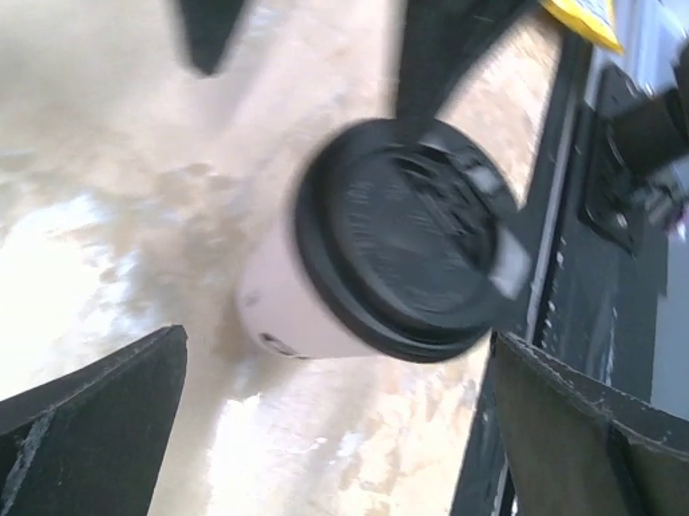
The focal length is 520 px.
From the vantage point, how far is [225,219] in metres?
0.270

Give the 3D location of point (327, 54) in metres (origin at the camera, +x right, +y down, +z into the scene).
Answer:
(-0.011, -0.132, 0.337)

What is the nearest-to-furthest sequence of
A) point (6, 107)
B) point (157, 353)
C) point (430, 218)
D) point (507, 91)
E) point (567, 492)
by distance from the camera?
point (567, 492)
point (157, 353)
point (430, 218)
point (6, 107)
point (507, 91)

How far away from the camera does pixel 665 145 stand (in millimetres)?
413

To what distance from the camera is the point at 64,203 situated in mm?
235

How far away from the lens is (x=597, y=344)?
0.377 m

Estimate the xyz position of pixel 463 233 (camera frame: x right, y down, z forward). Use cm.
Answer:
(4.1, -0.9, 17.8)

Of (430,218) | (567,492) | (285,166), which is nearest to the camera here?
(567,492)

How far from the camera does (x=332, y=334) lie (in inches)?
7.35

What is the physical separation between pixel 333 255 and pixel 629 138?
0.384 metres

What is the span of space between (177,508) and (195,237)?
122 mm

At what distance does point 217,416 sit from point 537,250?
10.24 inches

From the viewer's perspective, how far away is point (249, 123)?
294 mm

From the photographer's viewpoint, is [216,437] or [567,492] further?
[216,437]

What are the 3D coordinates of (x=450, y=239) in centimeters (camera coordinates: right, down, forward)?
(3.6, -0.6, 17.4)

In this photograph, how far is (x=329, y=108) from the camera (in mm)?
325

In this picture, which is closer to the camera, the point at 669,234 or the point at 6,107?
the point at 6,107

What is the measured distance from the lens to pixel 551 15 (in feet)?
1.620

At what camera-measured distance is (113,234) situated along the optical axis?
0.241m

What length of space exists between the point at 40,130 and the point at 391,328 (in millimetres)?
189

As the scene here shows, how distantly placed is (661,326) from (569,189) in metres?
0.138

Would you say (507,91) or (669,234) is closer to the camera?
(507,91)

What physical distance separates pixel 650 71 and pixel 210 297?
54.4 centimetres
